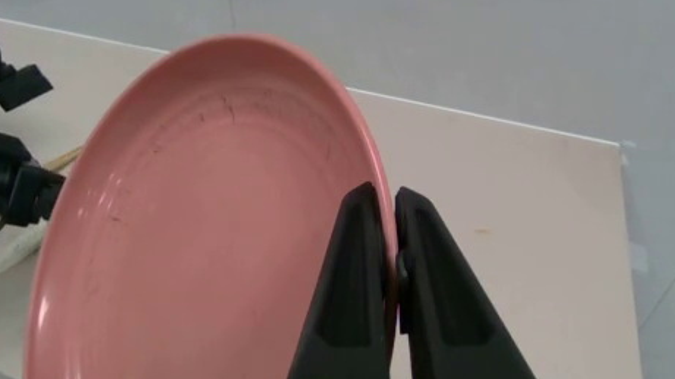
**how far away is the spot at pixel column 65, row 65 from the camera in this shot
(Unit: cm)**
Its depth is about 85.5 cm.

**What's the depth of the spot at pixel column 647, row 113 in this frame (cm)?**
63.5 cm from the camera.

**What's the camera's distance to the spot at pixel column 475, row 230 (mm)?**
About 518 mm.

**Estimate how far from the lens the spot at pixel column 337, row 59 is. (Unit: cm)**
Roughly 78.1 cm from the viewpoint.

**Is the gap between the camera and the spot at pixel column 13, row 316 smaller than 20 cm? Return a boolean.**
false

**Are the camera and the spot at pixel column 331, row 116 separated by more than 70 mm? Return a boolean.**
true

